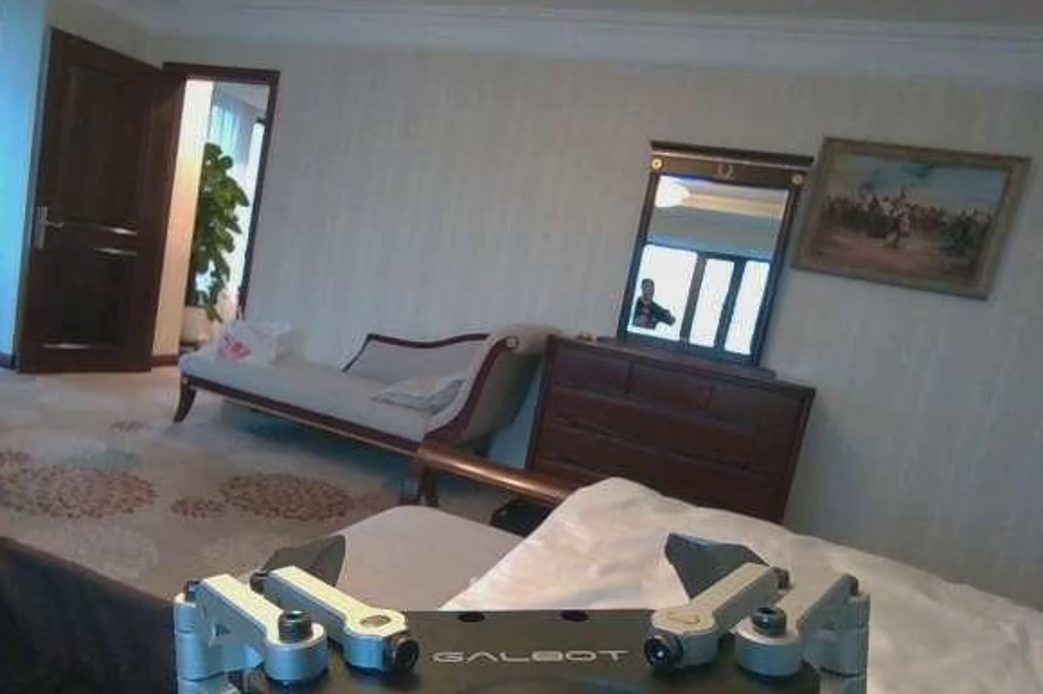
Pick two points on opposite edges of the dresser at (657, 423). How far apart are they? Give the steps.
Real size: about 148.4 cm
Endpoints: (540, 401), (797, 451)
Size in pixels = sqrt((797 - 540)^2 + (451 - 401)^2) = 262 px
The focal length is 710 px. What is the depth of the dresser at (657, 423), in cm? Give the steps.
Depth = focal length * real size / size in pixels = 710 * 148.4 / 262 = 402.2 cm
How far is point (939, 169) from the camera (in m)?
4.15
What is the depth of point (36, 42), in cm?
502.5
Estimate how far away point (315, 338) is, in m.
5.52
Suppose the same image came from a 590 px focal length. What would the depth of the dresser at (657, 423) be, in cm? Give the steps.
Depth = focal length * real size / size in pixels = 590 * 148.4 / 262 = 334.2 cm
